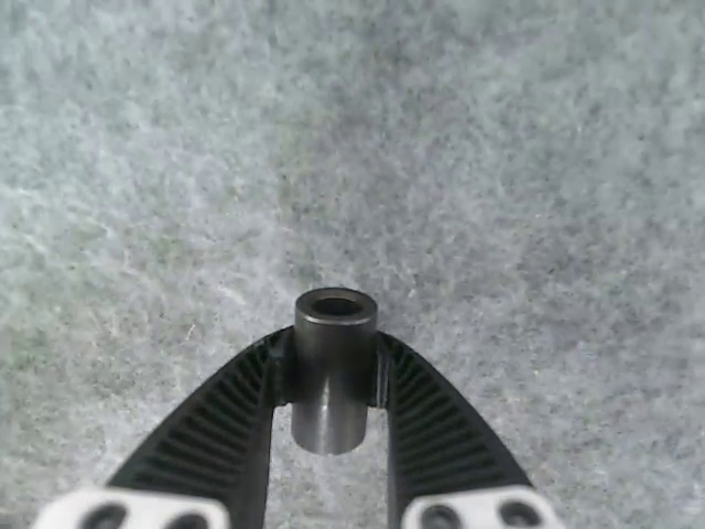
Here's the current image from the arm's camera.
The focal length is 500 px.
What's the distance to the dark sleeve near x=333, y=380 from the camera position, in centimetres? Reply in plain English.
It's about 11.1 centimeters away.
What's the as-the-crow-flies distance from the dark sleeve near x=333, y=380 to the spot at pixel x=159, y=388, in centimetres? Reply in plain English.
About 6.5 centimeters apart.
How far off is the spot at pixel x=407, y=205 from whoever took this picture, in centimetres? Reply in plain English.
12.7 centimeters.
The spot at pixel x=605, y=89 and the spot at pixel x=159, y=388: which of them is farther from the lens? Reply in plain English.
It would be the spot at pixel x=159, y=388.
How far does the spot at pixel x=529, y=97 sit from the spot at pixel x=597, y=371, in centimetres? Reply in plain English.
About 7.6 centimeters, straight-line.
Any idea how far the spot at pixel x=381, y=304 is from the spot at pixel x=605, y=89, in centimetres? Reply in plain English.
Straight line: 7.6 centimeters.
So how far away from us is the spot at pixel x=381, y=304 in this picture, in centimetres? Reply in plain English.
13.5 centimeters from the camera.
